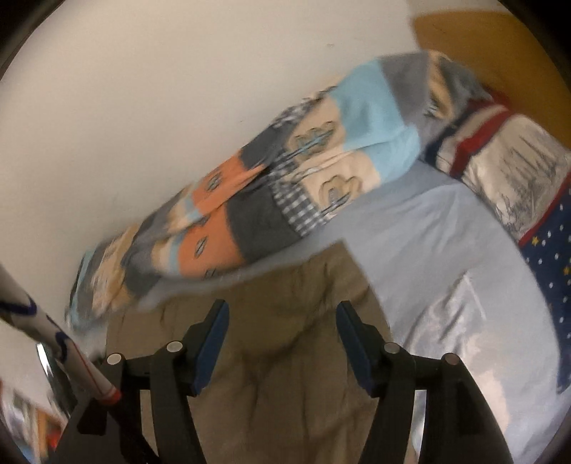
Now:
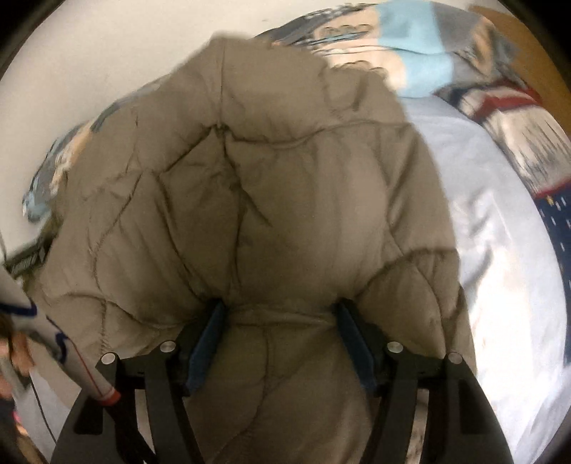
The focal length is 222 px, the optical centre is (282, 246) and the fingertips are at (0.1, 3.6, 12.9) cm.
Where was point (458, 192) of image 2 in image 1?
[436, 293]
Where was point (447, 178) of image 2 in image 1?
[428, 280]
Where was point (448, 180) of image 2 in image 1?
[429, 281]
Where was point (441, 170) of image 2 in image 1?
[423, 271]
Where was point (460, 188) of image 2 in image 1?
[439, 286]
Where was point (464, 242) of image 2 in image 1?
[433, 349]
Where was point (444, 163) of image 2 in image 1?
[425, 260]
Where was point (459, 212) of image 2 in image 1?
[433, 319]
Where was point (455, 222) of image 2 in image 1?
[427, 333]
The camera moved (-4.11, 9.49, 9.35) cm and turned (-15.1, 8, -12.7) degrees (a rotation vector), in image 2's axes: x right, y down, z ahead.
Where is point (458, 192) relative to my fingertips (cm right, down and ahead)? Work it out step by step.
In image 1: (436, 293)
Lens distortion: too large to triangulate
Depth ~ 18.1 cm
Right of the camera ~ 19.3 cm
Down from the camera ~ -5.9 cm
From the fingertips = (right, down, depth) - fingertips = (19.3, -5.9, 18.1) - (0.1, 3.6, 12.9) = (19.2, -9.5, 5.2) cm
Between the fingers? no
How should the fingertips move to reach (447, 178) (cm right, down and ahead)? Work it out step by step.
In image 1: (428, 280)
Lens distortion: too large to triangulate
Depth ~ 19.6 cm
Right of the camera ~ 19.2 cm
Down from the camera ~ -7.9 cm
From the fingertips = (right, down, depth) - fingertips = (19.2, -7.9, 19.6) - (0.1, 3.6, 12.9) = (19.1, -11.5, 6.7) cm
Between the fingers? no
